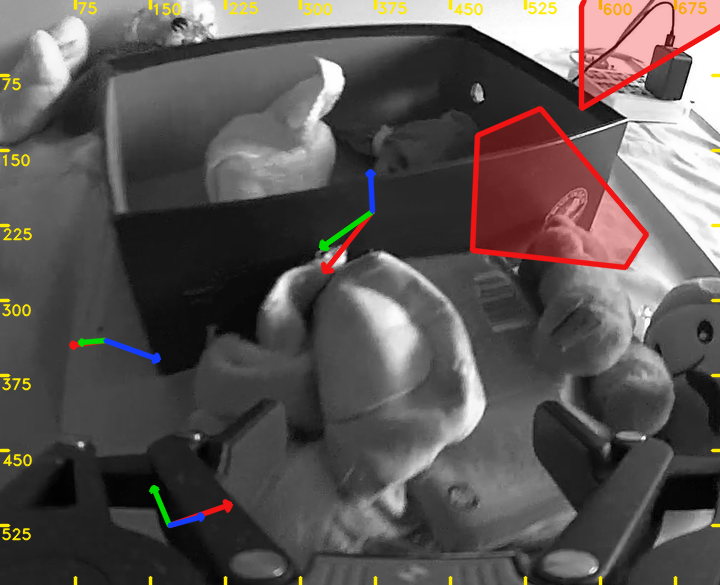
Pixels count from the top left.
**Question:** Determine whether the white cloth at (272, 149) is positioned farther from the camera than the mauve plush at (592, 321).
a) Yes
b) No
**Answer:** a)

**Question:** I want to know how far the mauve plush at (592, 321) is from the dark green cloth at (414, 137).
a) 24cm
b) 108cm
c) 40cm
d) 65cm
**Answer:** a)

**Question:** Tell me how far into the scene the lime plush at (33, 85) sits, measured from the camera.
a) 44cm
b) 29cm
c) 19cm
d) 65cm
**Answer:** a)

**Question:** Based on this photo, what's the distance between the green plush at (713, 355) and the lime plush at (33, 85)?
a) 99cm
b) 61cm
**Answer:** b)

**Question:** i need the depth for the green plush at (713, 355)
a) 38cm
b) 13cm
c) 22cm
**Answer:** c)

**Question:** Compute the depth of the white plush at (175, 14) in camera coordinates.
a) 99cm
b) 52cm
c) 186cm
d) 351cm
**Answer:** b)

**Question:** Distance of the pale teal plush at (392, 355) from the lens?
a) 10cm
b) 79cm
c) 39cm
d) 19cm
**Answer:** d)

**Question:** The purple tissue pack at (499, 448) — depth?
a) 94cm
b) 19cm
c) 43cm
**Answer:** b)

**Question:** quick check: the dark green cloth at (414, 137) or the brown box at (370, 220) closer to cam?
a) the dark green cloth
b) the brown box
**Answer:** b)

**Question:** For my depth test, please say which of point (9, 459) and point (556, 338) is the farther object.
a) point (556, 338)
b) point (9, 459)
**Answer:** b)

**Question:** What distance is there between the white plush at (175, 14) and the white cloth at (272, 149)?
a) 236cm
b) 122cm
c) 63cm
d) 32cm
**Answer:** d)

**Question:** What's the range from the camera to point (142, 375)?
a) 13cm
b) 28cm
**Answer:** b)

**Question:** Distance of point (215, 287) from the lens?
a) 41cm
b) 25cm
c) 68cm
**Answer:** b)

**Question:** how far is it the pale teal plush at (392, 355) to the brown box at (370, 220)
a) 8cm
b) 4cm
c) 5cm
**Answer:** a)

